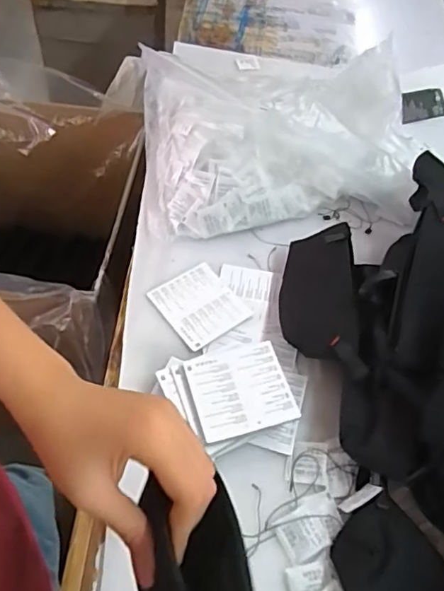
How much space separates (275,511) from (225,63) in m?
0.795

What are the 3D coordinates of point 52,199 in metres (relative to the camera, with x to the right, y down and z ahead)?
(-0.399, -0.231, 1.256)

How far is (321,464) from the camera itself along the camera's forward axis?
55.6cm

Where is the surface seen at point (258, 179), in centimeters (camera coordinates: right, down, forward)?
(4.8, -15.5, 70.1)

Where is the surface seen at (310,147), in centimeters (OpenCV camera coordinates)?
(11.8, -20.1, 71.3)

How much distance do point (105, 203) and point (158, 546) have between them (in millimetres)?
1061

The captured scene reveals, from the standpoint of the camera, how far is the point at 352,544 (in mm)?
498

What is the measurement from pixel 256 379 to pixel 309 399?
0.069 metres

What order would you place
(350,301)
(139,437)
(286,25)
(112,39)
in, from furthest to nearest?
(112,39)
(286,25)
(350,301)
(139,437)

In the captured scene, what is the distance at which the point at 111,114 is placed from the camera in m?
1.098

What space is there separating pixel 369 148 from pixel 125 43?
49.60 inches

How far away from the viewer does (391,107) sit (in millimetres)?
873

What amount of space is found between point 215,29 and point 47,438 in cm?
98.3

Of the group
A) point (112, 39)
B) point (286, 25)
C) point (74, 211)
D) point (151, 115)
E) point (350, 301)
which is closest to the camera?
point (350, 301)

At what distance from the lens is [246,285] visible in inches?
26.92

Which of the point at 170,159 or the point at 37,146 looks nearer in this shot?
the point at 170,159

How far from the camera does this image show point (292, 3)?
3.928 feet

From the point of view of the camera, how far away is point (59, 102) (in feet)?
3.664

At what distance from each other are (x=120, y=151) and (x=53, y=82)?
0.653ft

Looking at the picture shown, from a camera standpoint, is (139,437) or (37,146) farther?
(37,146)

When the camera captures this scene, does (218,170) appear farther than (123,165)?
No

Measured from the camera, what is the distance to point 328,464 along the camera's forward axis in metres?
0.559

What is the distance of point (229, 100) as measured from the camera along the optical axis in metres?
0.728
